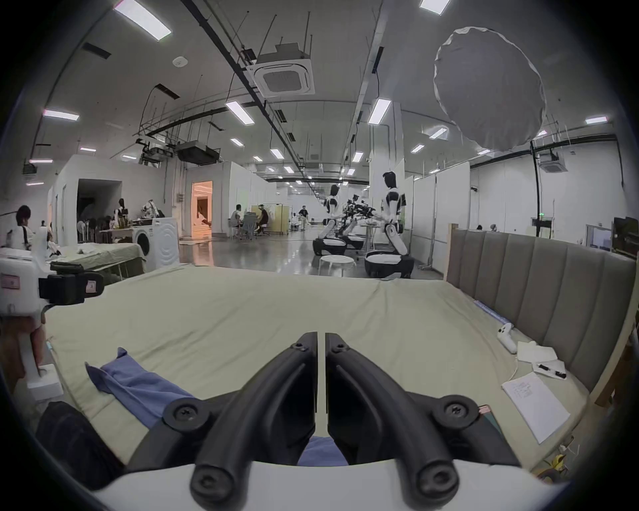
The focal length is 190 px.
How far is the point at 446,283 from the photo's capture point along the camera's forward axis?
101.5 cm

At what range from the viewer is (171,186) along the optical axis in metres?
5.771

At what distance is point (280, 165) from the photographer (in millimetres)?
7887

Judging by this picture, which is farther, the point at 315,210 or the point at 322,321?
the point at 315,210

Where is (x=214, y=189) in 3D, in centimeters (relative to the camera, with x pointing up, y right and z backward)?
(269.6, -424.6, -666.5)

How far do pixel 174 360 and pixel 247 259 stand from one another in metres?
3.559

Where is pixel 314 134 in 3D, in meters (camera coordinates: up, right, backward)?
(5.630, -0.216, -7.691)

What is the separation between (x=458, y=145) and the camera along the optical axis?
6.128m

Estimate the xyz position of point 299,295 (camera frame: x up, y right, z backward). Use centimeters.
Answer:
(-17.6, -8.7, -82.5)

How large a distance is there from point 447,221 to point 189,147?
299.74 inches

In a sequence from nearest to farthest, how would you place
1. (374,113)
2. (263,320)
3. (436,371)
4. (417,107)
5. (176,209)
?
(436,371) < (263,320) < (374,113) < (417,107) < (176,209)

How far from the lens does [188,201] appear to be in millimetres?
6651

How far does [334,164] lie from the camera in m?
8.638

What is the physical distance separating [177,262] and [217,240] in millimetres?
3888

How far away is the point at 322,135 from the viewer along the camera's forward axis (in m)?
7.737

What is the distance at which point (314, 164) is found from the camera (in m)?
8.500

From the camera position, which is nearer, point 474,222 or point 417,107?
point 417,107

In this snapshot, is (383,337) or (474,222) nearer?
(383,337)

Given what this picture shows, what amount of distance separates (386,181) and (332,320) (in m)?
2.508

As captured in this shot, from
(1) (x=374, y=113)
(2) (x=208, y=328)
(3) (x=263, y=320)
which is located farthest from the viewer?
(1) (x=374, y=113)

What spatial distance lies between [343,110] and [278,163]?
12.099 ft

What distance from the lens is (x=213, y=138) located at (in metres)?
6.621

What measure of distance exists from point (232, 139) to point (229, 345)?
9.814 metres
